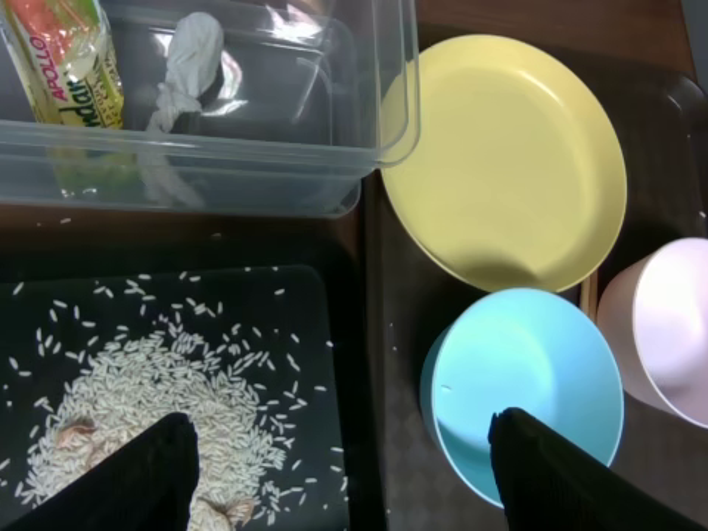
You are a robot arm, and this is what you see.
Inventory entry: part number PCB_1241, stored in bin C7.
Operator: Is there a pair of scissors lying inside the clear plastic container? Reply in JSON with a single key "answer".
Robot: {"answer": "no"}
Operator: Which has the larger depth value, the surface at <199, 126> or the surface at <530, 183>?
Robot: surface at <530, 183>
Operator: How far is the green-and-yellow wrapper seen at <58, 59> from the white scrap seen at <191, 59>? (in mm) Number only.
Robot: 68
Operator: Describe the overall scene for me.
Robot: Two dark trays sit on a brown wooden surface, seen from above. The left one has a pile of rice-like white grains scattered on it, with a clear plastic container above holding a colourful packet and a twisted whitish item, while the right one holds yellow, blue and pale pink dishes. Two black gripper fingers reach in from the bottom edge.
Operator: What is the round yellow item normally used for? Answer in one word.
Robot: Serving
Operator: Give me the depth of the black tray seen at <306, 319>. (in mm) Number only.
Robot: 288
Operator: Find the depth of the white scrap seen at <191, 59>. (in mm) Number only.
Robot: 270
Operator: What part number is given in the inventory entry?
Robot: PCB_1241
